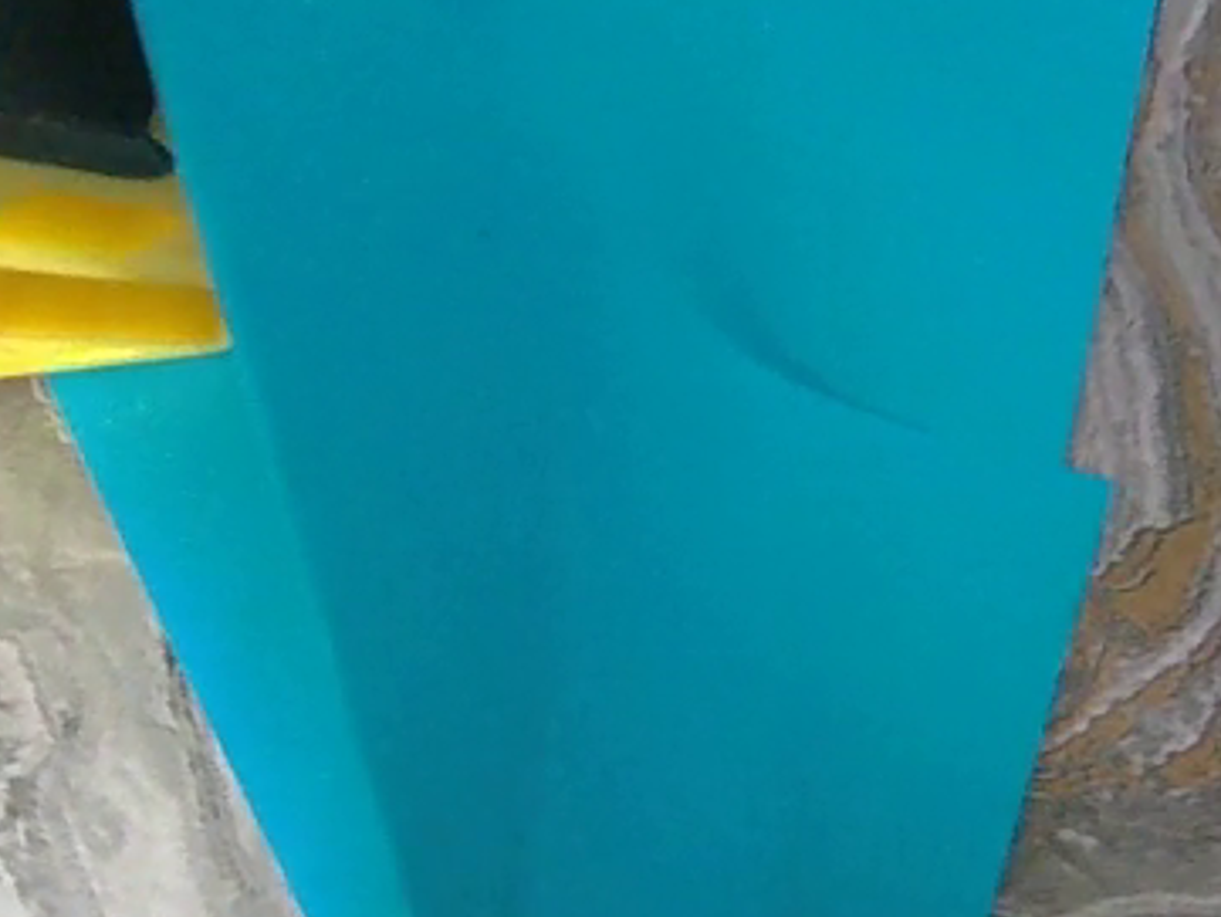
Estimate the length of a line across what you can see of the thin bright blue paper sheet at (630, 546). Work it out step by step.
Physical span ≈ 7.9 cm
Opposite edges: (129, 544), (1089, 549)
Span in the image = √((1089 - 129)² + (549 - 544)²) = 960 px
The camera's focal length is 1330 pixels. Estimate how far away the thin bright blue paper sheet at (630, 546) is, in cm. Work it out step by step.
Depth = focal length × physical span / span in the image = 1330 × 7.9 / 960 = 10.9 cm
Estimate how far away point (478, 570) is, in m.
0.088
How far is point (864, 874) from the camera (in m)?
0.094
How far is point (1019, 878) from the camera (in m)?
0.098
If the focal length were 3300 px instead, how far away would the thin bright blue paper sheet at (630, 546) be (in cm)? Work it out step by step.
Depth = focal length × physical span / span in the image = 3300 × 7.9 / 960 = 27.2 cm
